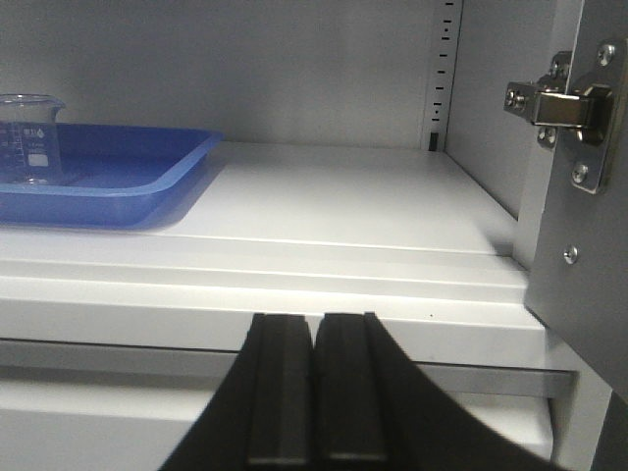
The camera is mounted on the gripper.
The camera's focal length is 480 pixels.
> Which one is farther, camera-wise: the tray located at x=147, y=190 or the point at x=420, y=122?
point at x=420, y=122
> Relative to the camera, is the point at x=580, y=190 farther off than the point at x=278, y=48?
No
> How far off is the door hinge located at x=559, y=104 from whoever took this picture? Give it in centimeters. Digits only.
21.7
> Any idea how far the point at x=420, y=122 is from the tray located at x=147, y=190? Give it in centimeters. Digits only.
43.2
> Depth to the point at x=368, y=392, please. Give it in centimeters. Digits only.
8.4
